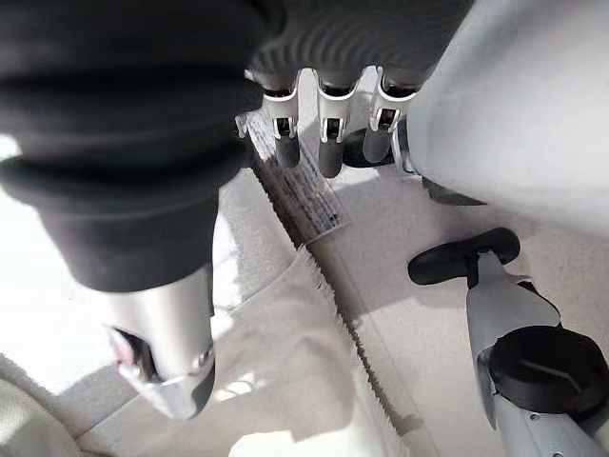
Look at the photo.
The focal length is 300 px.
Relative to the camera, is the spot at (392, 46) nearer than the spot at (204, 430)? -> Yes.
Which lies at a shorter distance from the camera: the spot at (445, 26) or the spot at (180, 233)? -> The spot at (180, 233).
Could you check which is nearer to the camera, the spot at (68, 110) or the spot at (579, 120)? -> The spot at (68, 110).
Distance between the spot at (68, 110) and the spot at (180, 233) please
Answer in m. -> 0.036 metres.
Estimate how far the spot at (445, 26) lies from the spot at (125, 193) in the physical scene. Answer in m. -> 0.116 metres.
